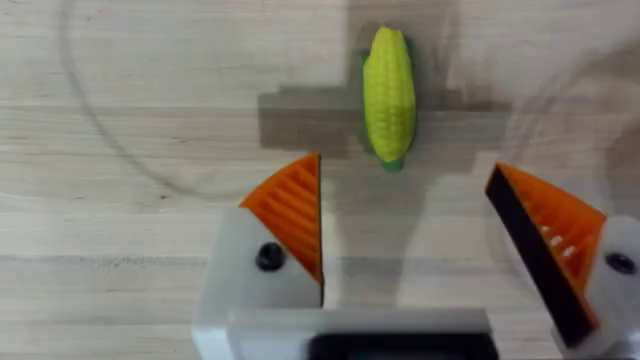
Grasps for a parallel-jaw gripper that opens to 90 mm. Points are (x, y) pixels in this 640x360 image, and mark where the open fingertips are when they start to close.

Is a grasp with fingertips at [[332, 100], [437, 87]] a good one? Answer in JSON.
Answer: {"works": true}

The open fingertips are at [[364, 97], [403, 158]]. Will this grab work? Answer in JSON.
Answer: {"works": false, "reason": "too_narrow"}

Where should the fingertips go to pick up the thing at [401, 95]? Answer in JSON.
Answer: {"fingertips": [[346, 105], [424, 100]]}

